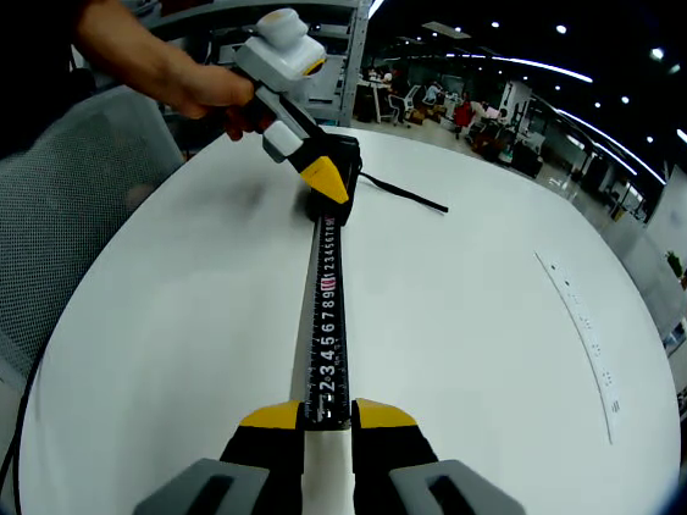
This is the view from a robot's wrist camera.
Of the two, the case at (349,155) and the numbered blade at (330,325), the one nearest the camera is the numbered blade.
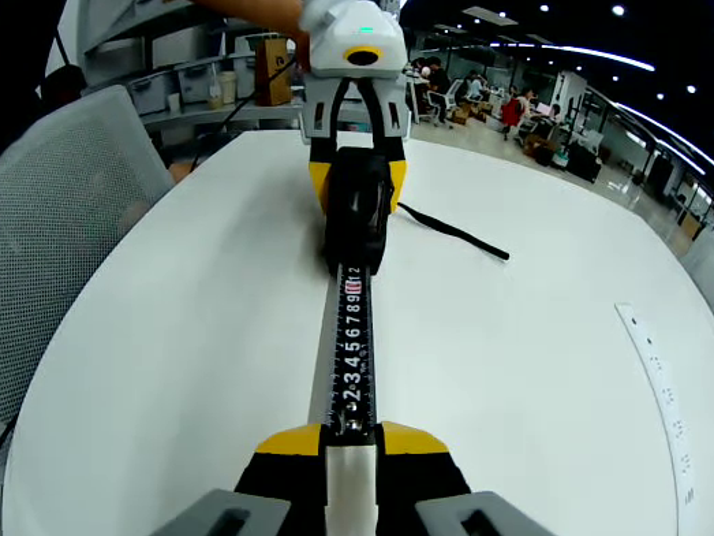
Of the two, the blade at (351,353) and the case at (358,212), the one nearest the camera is the blade.
